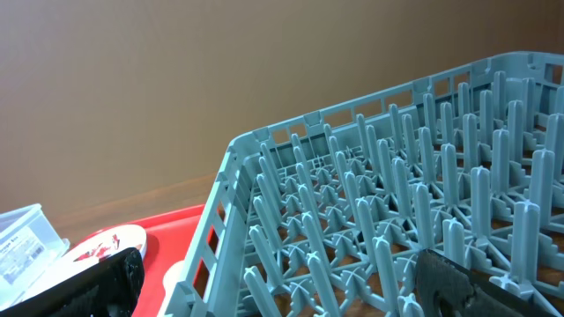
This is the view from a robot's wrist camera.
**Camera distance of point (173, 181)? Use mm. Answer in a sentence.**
Point (173, 181) is at a depth of 684 mm.

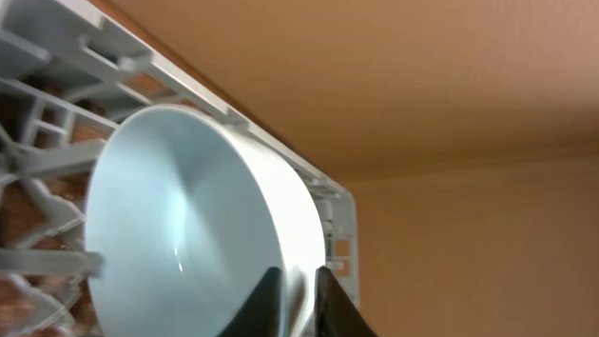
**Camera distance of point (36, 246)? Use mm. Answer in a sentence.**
Point (36, 246) is at a depth of 190 mm.

